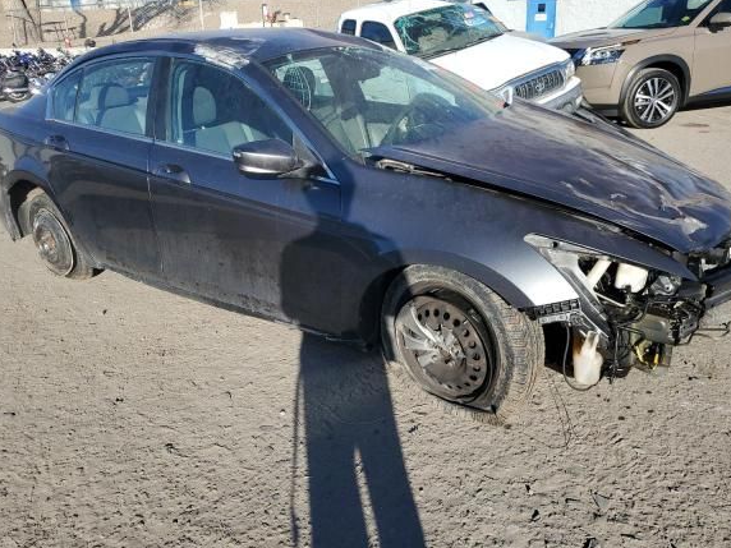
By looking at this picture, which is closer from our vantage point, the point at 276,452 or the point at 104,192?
the point at 276,452

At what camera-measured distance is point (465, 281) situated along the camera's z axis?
274cm

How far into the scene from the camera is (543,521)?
243 cm

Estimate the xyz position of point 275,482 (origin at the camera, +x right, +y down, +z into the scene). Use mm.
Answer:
(-370, 857, 2724)

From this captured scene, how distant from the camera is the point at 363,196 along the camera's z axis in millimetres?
2937

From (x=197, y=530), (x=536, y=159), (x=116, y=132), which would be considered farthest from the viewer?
(x=116, y=132)

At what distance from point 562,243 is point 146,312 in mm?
2826

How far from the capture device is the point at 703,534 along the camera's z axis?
2.31 metres

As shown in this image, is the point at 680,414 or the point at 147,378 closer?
the point at 680,414

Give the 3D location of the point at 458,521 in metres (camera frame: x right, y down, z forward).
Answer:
(0.35, 0.93, 2.46)

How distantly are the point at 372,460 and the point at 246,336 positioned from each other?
1.37m

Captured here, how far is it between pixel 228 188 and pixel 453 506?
183 cm

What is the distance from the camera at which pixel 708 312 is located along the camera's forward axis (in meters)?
2.68

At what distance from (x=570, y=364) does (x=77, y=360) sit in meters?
2.70

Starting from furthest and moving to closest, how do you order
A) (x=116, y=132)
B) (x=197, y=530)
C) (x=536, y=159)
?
(x=116, y=132)
(x=536, y=159)
(x=197, y=530)

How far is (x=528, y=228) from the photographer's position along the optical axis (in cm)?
263

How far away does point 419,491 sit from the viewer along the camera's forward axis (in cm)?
262

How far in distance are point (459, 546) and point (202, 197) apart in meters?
2.07

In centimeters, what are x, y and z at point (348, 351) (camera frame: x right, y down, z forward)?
(-9, 43, 360)

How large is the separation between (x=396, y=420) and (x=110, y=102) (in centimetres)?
260

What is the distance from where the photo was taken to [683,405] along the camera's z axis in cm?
300

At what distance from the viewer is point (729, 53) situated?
838cm

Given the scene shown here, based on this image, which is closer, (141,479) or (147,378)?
(141,479)
